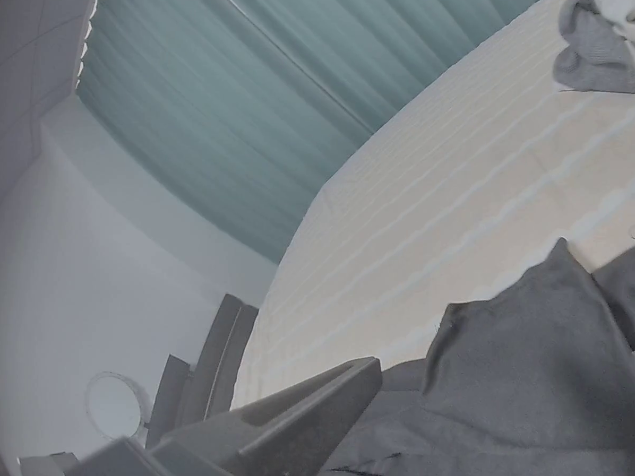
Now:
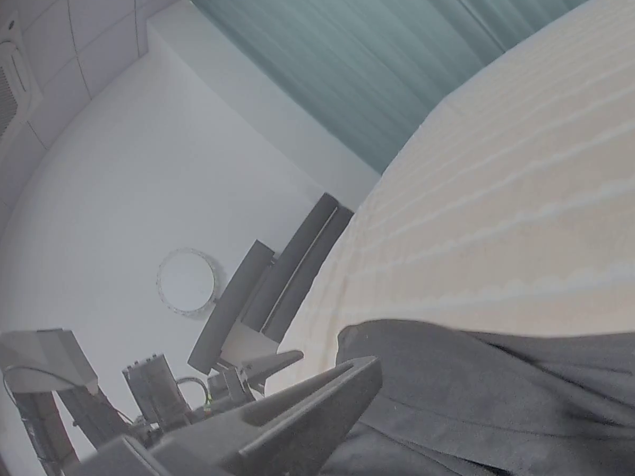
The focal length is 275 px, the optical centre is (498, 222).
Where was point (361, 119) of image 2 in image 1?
[249, 212]
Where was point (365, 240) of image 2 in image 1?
[269, 342]
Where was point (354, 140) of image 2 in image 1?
[246, 234]
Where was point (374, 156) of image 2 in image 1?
[268, 246]
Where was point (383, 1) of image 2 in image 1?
[255, 96]
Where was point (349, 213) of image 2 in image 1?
[253, 310]
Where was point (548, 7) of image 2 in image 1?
[406, 86]
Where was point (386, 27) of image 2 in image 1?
[260, 121]
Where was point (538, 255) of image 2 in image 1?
[363, 340]
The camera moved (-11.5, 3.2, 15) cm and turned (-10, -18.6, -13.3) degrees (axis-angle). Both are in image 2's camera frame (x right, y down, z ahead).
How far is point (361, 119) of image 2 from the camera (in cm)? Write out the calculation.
Same point in image 1: (249, 212)
Lens distortion: too large to triangulate
Estimated depth ~ 196.9 cm
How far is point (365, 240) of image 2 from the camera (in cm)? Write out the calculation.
Same point in image 1: (269, 342)
Lens distortion: too large to triangulate
Estimated depth ~ 60.7 cm
